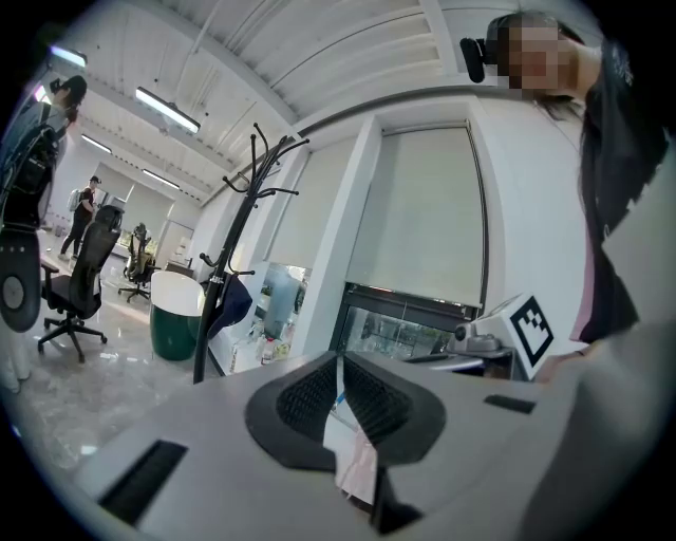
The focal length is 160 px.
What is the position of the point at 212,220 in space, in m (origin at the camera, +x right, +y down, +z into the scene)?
(-2.682, -1.073, 2.759)

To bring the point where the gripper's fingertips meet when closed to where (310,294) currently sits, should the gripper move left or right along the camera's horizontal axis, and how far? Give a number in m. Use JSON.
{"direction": "left", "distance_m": 0.168}

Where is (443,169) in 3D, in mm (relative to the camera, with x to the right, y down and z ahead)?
(687, -680, 852)

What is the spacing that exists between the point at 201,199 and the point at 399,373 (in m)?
6.751

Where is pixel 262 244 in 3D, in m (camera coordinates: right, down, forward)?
(-0.734, -0.251, 1.412)

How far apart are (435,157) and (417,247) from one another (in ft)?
2.387

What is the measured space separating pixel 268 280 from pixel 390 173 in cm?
169.9

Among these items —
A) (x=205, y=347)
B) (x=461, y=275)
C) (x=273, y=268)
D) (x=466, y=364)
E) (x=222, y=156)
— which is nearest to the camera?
(x=466, y=364)

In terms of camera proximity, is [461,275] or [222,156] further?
[222,156]

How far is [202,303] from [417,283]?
87.64 inches

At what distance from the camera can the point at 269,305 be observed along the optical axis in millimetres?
1737

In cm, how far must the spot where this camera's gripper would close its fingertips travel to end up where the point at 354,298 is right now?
92.7

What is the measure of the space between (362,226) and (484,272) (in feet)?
2.480

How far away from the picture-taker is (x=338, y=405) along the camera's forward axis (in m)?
0.763

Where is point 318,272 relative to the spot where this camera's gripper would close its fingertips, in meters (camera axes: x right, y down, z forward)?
(-0.124, -0.048, 0.738)

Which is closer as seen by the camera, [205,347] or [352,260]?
[205,347]

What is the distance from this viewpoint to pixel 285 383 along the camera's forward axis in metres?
0.070

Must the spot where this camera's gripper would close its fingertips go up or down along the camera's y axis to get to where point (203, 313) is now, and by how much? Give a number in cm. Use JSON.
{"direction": "down", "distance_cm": 11.5}

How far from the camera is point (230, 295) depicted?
0.554 metres

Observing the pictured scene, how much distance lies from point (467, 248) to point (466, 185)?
0.430m

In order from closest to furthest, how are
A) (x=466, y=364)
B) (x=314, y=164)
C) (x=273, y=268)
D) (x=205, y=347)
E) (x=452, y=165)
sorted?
1. (x=466, y=364)
2. (x=205, y=347)
3. (x=452, y=165)
4. (x=314, y=164)
5. (x=273, y=268)

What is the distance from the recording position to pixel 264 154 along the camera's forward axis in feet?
6.646

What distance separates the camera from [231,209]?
8.367 feet

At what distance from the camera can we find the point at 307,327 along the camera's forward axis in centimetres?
78.2

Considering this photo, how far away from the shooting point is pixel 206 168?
2.667 meters

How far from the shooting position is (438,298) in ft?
2.321

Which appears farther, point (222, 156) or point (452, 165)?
point (222, 156)
